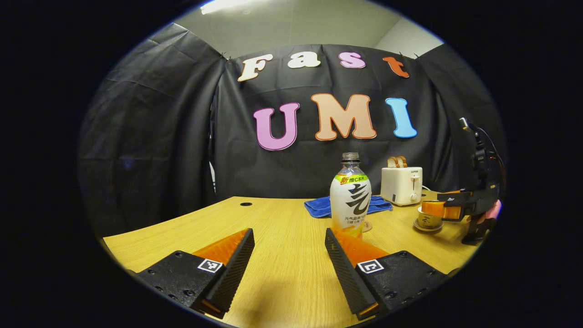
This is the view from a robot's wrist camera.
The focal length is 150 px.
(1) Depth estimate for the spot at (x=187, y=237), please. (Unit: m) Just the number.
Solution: 0.244
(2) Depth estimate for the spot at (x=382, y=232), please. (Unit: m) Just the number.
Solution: 0.265
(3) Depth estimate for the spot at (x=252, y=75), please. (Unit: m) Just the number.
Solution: 0.837
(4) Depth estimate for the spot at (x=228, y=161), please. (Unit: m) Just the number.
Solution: 0.754
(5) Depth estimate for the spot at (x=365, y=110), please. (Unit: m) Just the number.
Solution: 0.683
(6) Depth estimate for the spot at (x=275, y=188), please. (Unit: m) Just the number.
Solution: 0.794
